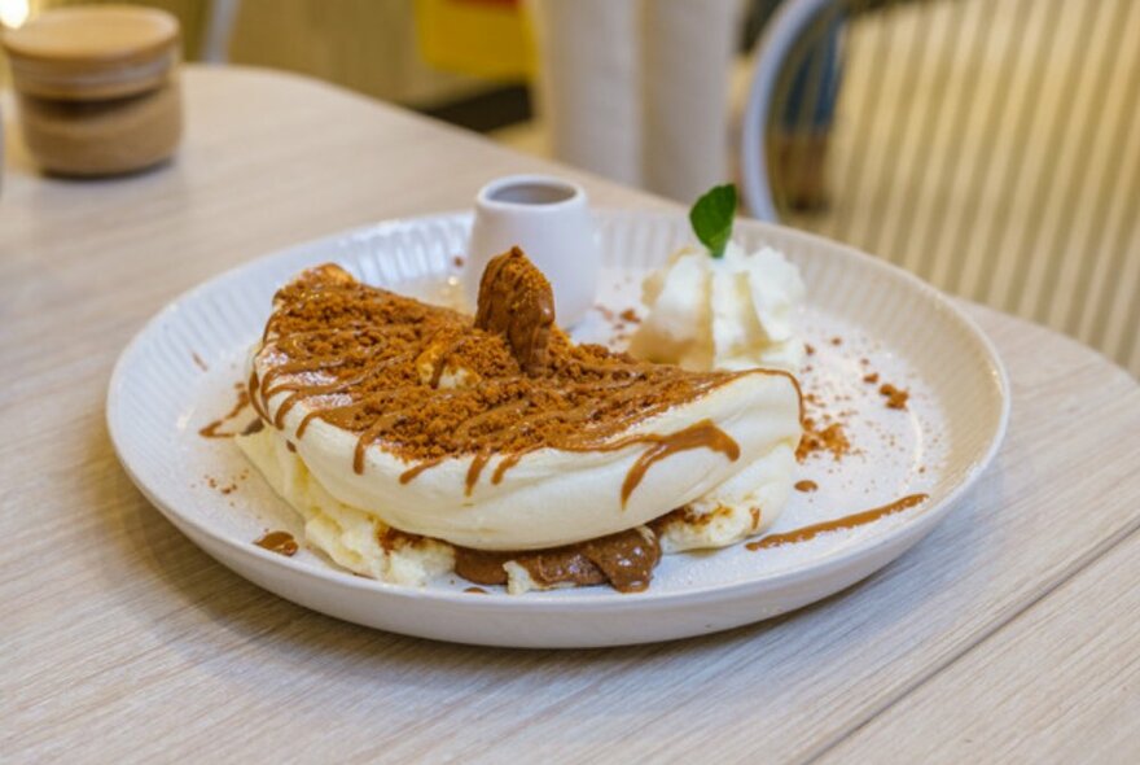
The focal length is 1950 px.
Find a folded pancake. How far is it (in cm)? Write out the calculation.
Position in the image: (504, 424)
Endpoints: (251, 385), (792, 467)
Size in the image = √((792 − 251)² + (467 − 385)²) = 547 px
Actual size ≈ 15.0 cm
Distance = focal length × actual size / size in the image = 1950 × 15.0 / 547 = 53.5 cm
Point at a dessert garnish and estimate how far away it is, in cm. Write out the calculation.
Position in the image: (722, 300)
Endpoints: (697, 201), (737, 368)
Size in the image = √((737 − 697)² + (368 − 201)²) = 172 px
Actual size ≈ 5.7 cm
Distance = focal length × actual size / size in the image = 1950 × 5.7 / 172 = 64.6 cm
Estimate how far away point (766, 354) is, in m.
0.648
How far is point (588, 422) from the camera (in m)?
0.527
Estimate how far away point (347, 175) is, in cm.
86.7
